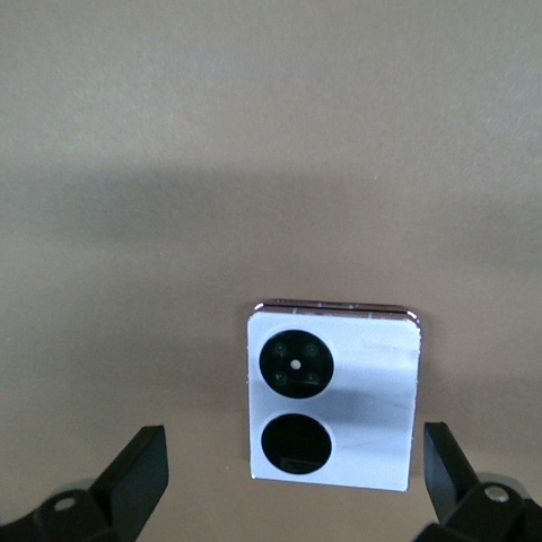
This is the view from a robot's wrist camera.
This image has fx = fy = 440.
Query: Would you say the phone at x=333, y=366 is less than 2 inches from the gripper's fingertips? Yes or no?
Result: Yes.
